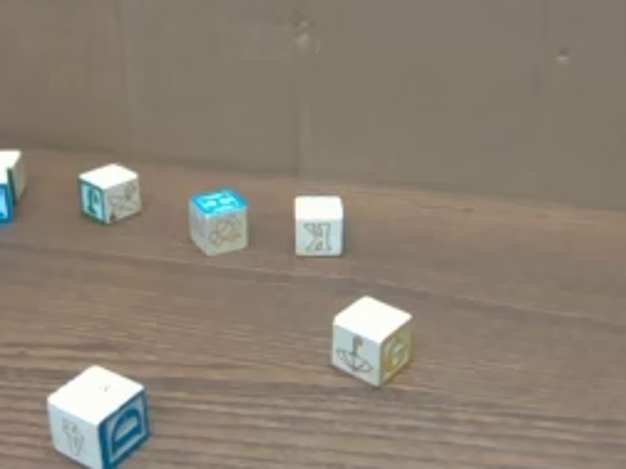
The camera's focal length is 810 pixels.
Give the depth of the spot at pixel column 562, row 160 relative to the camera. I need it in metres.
0.598 metres
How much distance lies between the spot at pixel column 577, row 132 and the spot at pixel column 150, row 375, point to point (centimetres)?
35.7 centimetres
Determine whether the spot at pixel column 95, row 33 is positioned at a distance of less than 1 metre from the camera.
yes
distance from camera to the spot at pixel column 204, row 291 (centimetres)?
49.2 centimetres
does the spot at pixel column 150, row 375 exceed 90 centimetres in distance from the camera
no
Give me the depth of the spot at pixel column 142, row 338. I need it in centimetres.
44.8 centimetres
